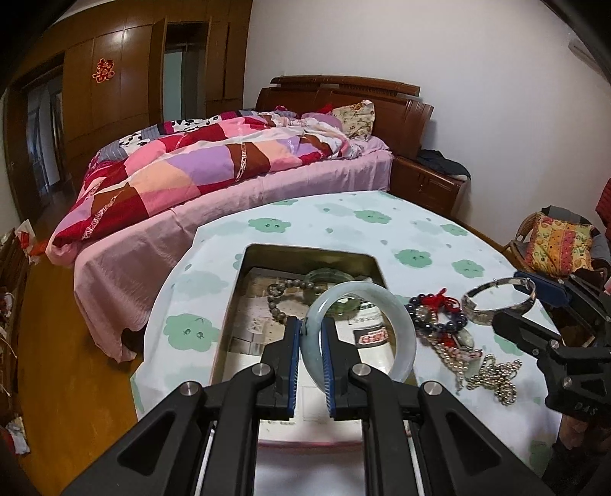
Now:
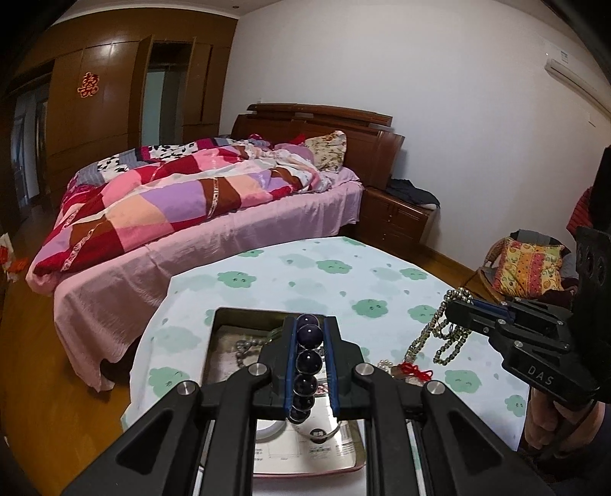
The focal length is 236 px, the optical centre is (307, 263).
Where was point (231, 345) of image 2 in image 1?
[262, 289]
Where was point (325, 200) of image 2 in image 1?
[356, 166]
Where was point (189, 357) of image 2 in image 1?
[212, 302]
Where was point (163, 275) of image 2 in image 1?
[189, 238]
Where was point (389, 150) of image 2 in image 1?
[418, 120]
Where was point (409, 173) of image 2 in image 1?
[438, 144]
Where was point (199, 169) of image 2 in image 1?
[226, 136]
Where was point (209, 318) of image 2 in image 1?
[237, 261]
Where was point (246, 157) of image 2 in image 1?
[273, 125]
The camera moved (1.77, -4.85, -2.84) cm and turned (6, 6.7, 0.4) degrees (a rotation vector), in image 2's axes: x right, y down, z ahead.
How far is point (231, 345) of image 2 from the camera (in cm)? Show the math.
Match in image 1: (262, 289)
Lens distortion: too large to triangulate
Depth by eye ≈ 27.5 cm
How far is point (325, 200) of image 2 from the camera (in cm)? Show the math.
Match in image 1: (356, 166)
Lens distortion: too large to triangulate
Depth by eye ≈ 136.2 cm
